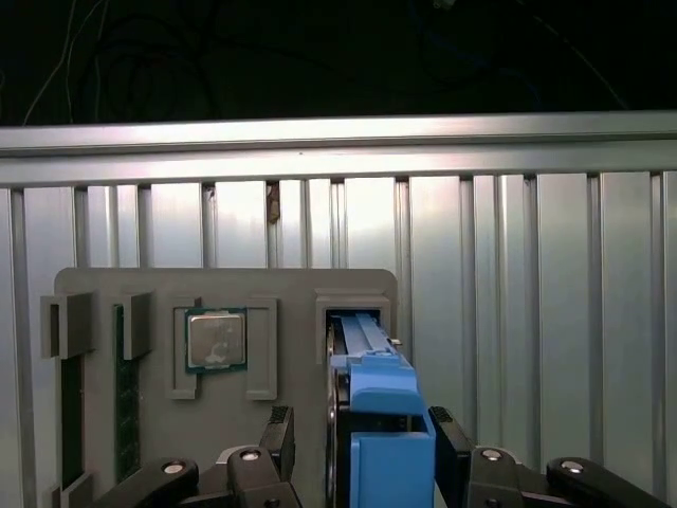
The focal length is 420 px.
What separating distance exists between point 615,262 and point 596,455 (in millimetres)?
122

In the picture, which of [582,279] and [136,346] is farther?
[582,279]

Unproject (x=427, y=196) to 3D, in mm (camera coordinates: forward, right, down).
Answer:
(260, 55, -39)

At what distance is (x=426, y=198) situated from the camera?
260 millimetres

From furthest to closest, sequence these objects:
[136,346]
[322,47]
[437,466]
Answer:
1. [322,47]
2. [136,346]
3. [437,466]

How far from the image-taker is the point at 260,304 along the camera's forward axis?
9.58 inches

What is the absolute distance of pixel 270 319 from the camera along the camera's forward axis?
24.3cm

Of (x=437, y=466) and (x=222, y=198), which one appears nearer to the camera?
(x=437, y=466)

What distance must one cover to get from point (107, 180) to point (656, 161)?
34.3cm

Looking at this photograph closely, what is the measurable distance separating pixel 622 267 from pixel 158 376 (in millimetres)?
296

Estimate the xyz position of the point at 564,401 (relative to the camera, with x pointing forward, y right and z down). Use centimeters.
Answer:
(26.1, 14.2, 8.9)

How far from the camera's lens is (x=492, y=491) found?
0.088 meters

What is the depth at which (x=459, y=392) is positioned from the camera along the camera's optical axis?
0.856 ft

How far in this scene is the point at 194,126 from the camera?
0.259m

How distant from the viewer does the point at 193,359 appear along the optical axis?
241 mm

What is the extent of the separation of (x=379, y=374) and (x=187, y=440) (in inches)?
7.51

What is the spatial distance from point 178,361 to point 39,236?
0.394ft

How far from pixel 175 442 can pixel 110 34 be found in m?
0.930

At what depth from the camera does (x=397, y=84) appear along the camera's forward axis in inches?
33.69

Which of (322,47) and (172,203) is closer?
(172,203)

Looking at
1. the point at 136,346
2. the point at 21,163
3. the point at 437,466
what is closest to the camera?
the point at 437,466

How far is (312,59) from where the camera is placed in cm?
85.8

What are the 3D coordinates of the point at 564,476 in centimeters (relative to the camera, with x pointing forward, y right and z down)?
(9.7, 5.3, 5.1)
